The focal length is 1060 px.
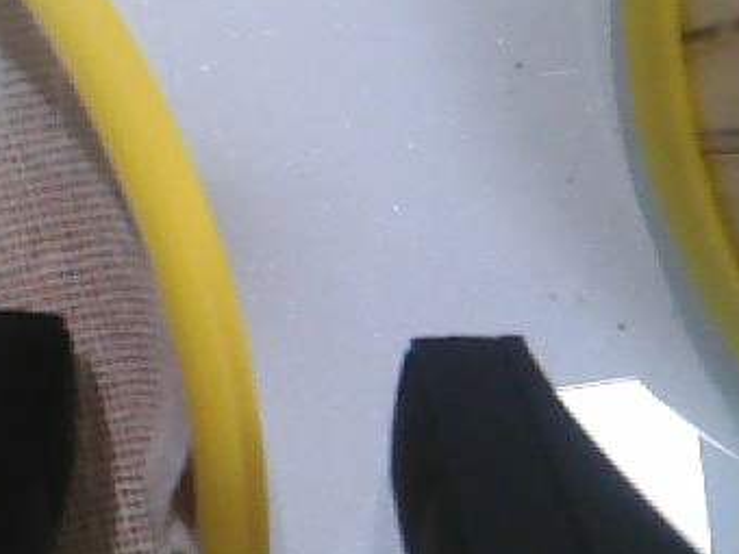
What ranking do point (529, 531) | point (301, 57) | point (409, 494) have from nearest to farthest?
1. point (529, 531)
2. point (409, 494)
3. point (301, 57)

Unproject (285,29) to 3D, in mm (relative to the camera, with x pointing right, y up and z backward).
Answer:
(-13, 40, -168)

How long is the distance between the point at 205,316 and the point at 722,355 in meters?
0.112

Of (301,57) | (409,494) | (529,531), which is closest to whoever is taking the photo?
(529,531)

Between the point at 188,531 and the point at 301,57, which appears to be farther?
the point at 301,57

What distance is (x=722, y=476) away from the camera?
190 mm

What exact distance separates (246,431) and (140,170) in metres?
0.028

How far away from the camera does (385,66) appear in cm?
17.2

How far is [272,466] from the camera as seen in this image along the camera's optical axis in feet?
0.566

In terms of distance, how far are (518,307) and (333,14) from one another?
0.057 meters

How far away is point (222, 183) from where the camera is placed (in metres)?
0.167

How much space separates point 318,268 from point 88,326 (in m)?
0.051

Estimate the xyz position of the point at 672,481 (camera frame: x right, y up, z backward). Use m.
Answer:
(0.049, -0.033, -0.188)

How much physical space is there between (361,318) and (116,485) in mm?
55

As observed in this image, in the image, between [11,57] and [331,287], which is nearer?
[11,57]

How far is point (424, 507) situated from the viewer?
10.2 centimetres

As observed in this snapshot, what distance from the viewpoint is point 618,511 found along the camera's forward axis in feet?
0.293

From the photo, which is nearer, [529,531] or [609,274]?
[529,531]

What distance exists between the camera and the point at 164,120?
0.332 ft

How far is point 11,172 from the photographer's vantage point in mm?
126

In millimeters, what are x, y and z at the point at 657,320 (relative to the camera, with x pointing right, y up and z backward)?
(47, -7, -186)

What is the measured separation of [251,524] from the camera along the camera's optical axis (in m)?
0.107

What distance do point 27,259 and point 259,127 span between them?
52 millimetres
